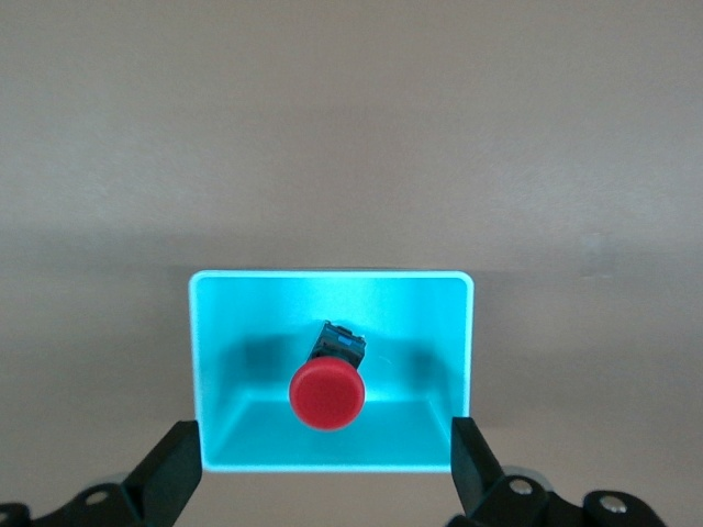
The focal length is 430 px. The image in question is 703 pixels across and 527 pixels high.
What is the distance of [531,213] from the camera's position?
28.3 cm

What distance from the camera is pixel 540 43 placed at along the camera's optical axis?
270mm

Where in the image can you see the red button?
[327,393]

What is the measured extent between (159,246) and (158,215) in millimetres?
21

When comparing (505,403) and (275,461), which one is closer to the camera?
(275,461)

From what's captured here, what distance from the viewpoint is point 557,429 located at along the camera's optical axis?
0.30m

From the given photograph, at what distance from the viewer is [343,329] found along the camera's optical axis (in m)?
0.29

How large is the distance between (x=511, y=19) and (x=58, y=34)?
288 mm

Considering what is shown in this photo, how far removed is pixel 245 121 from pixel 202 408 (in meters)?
0.18

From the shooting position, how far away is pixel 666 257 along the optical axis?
287 mm

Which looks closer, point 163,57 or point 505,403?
point 163,57

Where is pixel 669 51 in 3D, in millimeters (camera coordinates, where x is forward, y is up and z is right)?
(270, 139, 201)

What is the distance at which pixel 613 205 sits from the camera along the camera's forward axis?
283 millimetres

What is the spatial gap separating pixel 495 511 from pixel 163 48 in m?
0.30

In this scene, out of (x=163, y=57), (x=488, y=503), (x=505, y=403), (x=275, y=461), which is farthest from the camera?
(x=505, y=403)

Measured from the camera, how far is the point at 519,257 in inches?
11.29

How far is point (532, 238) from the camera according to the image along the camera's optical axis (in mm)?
285

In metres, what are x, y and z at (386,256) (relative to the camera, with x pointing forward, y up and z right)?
(0.286, 0.008, 0.021)
